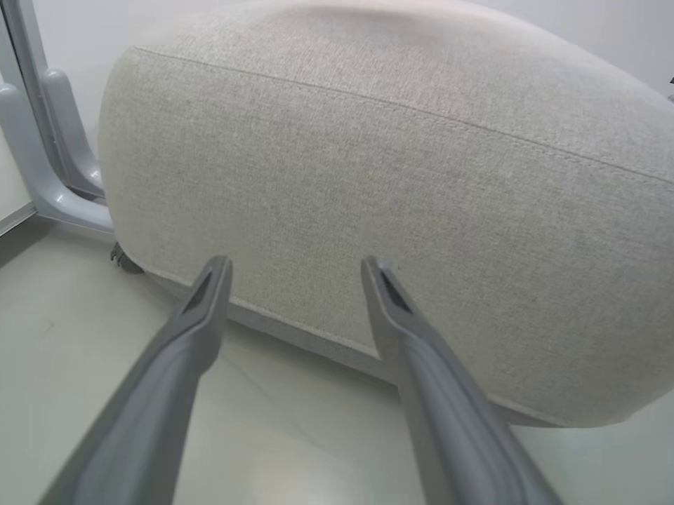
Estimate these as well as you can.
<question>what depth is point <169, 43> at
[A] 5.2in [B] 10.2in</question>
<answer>B</answer>
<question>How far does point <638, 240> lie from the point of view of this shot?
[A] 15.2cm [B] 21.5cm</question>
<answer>B</answer>
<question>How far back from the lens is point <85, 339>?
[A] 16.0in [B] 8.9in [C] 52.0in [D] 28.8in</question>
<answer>A</answer>
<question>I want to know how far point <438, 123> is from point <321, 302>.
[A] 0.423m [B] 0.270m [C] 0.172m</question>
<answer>C</answer>
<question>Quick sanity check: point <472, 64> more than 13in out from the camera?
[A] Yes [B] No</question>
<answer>B</answer>
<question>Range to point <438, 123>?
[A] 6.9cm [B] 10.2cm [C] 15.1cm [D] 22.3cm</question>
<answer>D</answer>
